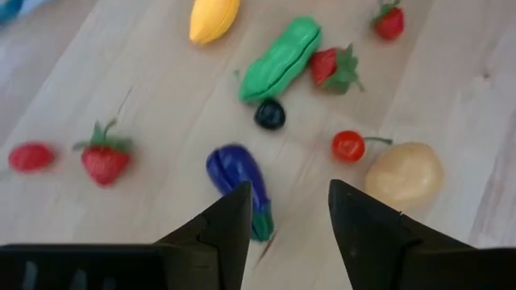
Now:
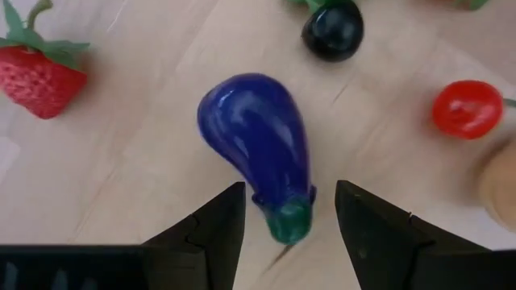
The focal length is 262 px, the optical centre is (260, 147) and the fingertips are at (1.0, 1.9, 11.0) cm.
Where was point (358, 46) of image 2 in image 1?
[284, 121]
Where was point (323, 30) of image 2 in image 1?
[264, 116]
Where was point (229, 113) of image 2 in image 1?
[222, 166]
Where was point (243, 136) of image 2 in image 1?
[230, 179]
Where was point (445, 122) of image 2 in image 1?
[340, 154]
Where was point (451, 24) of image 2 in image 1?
[334, 103]
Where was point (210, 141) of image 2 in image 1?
[214, 182]
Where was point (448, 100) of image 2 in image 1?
[337, 142]
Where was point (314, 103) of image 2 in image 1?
[267, 155]
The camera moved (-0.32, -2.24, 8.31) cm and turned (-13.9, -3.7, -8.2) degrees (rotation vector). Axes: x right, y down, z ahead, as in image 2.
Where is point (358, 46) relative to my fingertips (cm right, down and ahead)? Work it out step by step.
Match in image 1: (284, 121)
Lens distortion: small
Without the rotation = (284, 121) rotated by (13.9, 3.7, 8.2) degrees = (311, 59)
Disparity in x = 311 - 358 = -47 px
Pixels from centre = 311 - 260 = 51 px
Depth = (focal length * move right - pixels from centre * move ahead) / disparity = (262 * (-0.32) - 51 * 8.31) / (-47) = (-83.84 - 423.81) / (-47) = -507.65 / (-47) = 10.8 cm
Right of the camera = (x - centre x) * depth / focal length = (358 - 260) * 10.8 / 262 = 4.0 cm
Down from the camera = (y - centre y) * depth / focal length = (46 - 147) * 10.8 / 262 = -4.2 cm
From the fingertips = (right, down, depth) - fingertips = (4.0, -4.2, 10.8) - (1.0, 1.9, 11.0) = (3.0, -6.1, -0.2) cm
Is that point where the fingertips would close? no
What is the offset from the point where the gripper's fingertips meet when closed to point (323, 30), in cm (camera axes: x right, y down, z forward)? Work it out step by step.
Match in image 1: (264, 116)
Lens distortion: small
Without the rotation = (264, 116) rotated by (13.9, 3.7, 8.2) degrees = (291, 50)
Disparity in x = 291 - 323 = -32 px
Pixels from centre = 291 - 260 = 31 px
Depth = (focal length * move right - pixels from centre * move ahead) / disparity = (262 * (-0.32) - 31 * 8.31) / (-32) = (-83.84 - 257.61) / (-32) = -341.45 / (-32) = 10.7 cm
Right of the camera = (x - centre x) * depth / focal length = (323 - 260) * 10.7 / 262 = 2.6 cm
Down from the camera = (y - centre y) * depth / focal length = (30 - 147) * 10.7 / 262 = -4.8 cm
From the fingertips = (right, down, depth) - fingertips = (2.6, -4.8, 10.7) - (1.0, 1.9, 11.0) = (1.6, -6.7, -0.3) cm
Is that point where the fingertips would close? no
